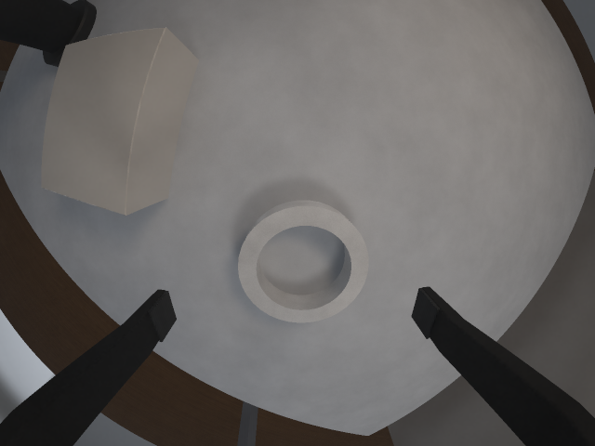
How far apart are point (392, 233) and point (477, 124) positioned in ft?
0.489

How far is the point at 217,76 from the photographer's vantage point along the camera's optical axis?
0.158m

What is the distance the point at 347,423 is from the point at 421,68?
51.6 cm

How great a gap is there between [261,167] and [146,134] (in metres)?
0.092

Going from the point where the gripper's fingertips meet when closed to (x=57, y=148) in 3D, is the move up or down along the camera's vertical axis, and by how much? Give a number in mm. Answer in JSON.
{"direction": "up", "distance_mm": 94}

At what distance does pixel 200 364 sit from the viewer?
241 mm

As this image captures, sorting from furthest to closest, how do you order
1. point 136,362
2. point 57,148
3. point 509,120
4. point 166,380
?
point 166,380 > point 509,120 > point 57,148 > point 136,362

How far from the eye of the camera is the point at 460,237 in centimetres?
20.6

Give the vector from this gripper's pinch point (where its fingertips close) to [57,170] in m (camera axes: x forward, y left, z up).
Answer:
(0.017, 0.185, 0.078)

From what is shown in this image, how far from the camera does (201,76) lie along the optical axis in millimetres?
157

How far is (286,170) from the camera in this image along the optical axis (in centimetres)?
18.2

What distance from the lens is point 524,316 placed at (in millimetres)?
311

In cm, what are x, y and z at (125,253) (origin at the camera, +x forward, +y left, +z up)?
(19.6, 18.0, -3.2)

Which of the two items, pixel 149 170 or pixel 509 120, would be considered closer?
pixel 149 170

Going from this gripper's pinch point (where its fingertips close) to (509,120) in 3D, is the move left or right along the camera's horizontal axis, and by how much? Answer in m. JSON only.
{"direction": "right", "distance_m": 0.247}

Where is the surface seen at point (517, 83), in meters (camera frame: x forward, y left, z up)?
(0.157, -0.271, 0.172)

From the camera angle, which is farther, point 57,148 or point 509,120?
point 509,120

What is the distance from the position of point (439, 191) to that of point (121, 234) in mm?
316

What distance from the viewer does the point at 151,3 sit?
0.125 metres

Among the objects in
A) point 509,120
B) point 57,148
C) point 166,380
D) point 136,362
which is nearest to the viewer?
point 136,362

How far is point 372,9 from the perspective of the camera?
0.142 m

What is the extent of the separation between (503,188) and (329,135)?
21.5 cm

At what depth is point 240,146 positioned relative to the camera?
17.5 cm

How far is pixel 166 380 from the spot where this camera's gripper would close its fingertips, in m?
2.159

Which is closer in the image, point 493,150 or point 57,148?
point 57,148

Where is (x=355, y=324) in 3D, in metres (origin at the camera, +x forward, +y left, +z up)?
(0.228, -0.062, -0.109)

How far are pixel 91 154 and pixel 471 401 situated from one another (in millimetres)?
687
